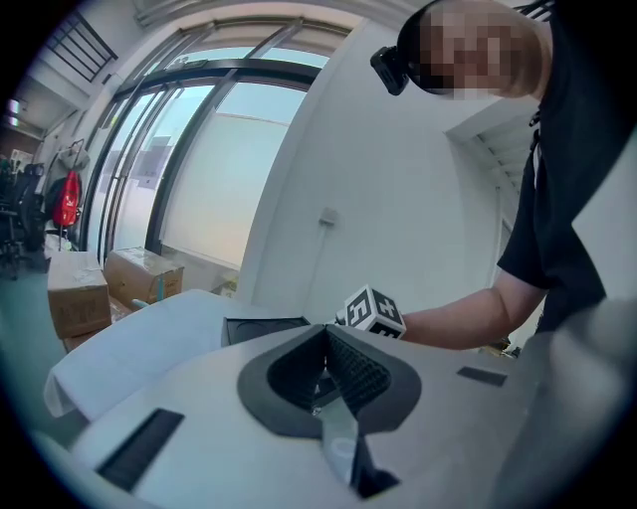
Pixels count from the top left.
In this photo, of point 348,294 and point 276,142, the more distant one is point 276,142.
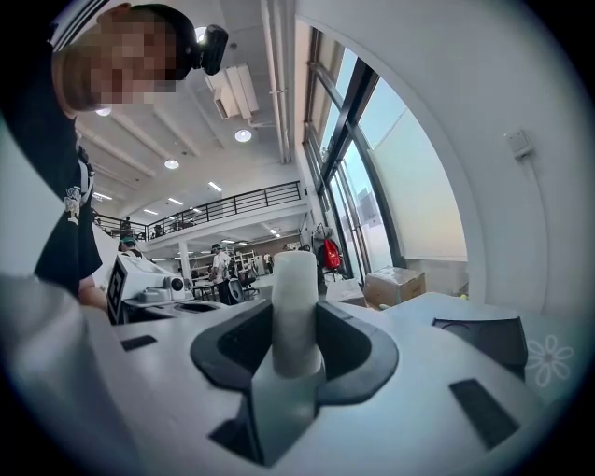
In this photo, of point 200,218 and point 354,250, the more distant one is point 200,218.
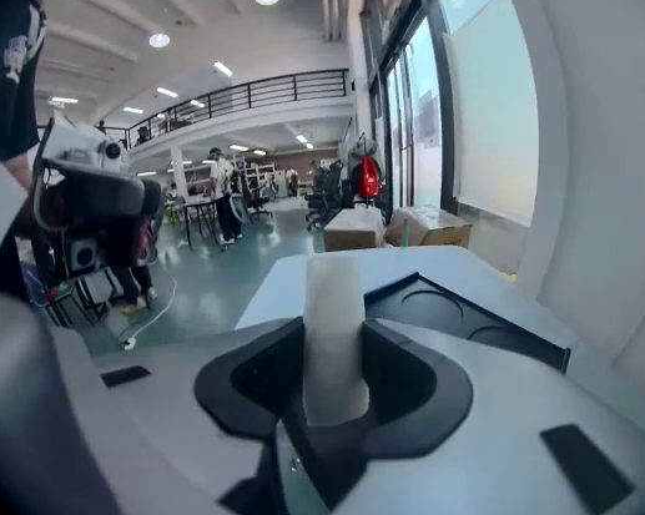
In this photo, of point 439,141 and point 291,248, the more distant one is point 291,248.
